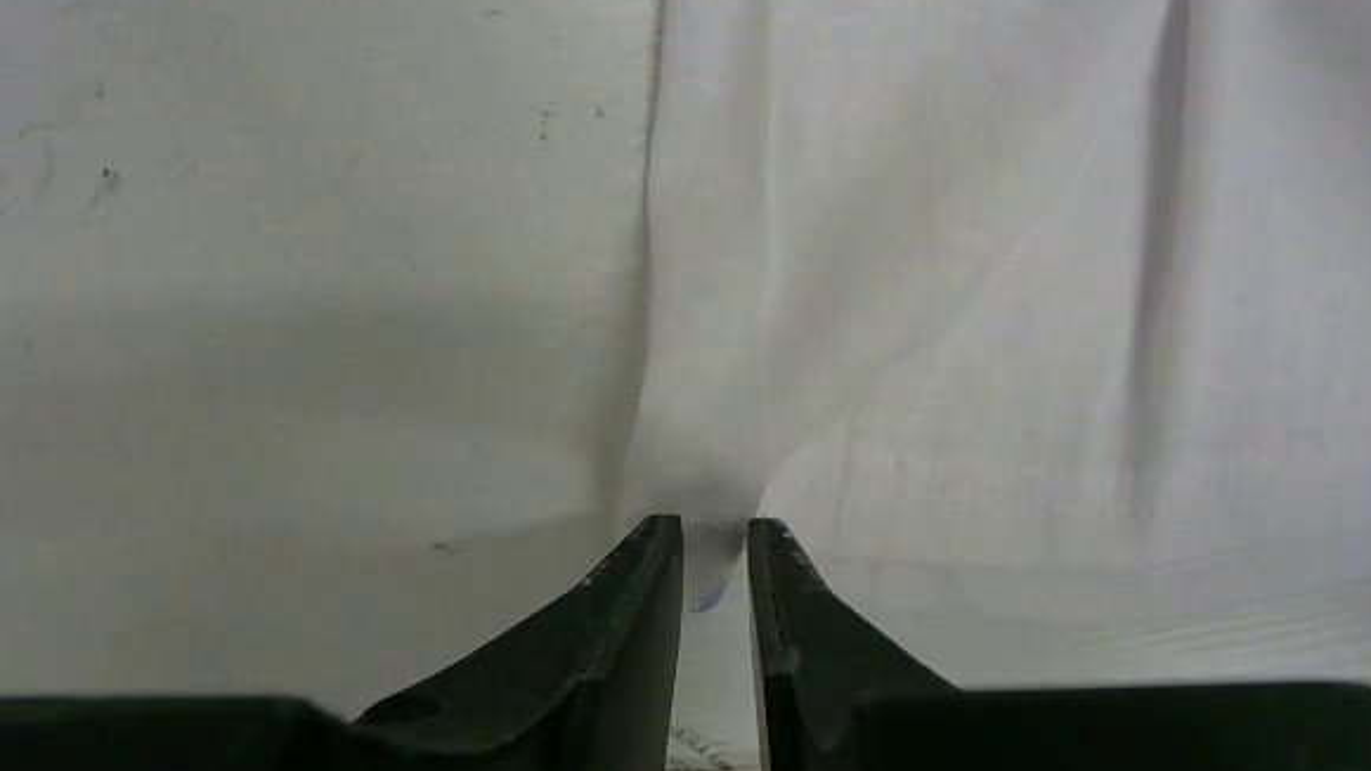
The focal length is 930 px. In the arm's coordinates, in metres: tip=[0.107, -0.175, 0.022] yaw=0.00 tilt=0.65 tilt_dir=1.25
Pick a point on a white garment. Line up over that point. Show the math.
White garment: pixel (1083, 180)
Where the gripper would land: (692, 507)
Error right in the picture ≈ 0.072 m
Error up in the picture ≈ 0.056 m
Picture right, in the arm's axes = (cos(yaw), sin(yaw)) = (cos(0.00), sin(0.00)) = (1.000, 0.000)
Picture up, in the arm's axes = (-sin(yaw), cos(yaw)) = (0.000, 1.000)
Move = error right × picture right + error up × picture up = 0.072 × (1.000, 0.000) + 0.056 × (0.000, 1.000) = (0.072, 0.056) m
Target = tip + move = (0.107, -0.175) + (0.072, 0.056) = (0.179, -0.119) m
Distance to move = √(0.072² + 0.056²) = 0.091 m
Lined up before moving (within 0.02 m)? 0.091 ≥ 0.02, so no
